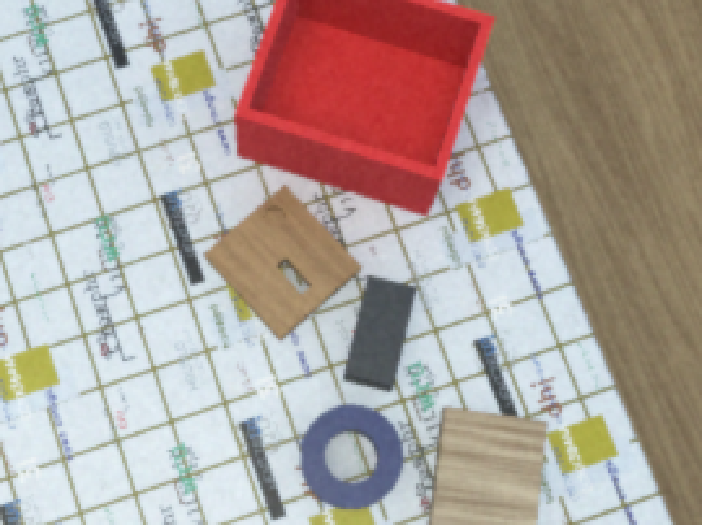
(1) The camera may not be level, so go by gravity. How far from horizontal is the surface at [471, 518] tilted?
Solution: 0 deg
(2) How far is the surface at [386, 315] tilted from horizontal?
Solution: 0 deg
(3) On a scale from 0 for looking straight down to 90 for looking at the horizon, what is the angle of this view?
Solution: 15 deg
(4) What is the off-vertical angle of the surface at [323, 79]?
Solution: 90 deg
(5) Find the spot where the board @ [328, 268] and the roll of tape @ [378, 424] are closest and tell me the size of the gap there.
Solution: 2 inches
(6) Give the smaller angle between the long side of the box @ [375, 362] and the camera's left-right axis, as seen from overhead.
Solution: 77 deg
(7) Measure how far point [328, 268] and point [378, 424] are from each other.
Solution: 4 inches
